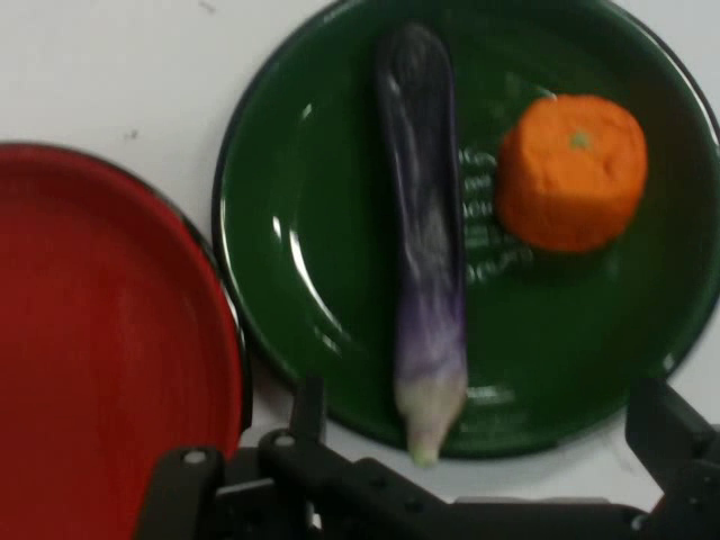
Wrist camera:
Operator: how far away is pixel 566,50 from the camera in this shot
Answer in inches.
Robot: It's about 13 in away.
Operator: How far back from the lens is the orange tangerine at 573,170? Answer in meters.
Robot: Approximately 0.27 m.
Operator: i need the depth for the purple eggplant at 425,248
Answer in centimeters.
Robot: Somewhere near 29 cm.
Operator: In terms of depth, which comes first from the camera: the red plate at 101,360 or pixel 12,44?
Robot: The red plate at 101,360 sits closer.
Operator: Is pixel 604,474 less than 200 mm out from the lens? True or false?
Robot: false
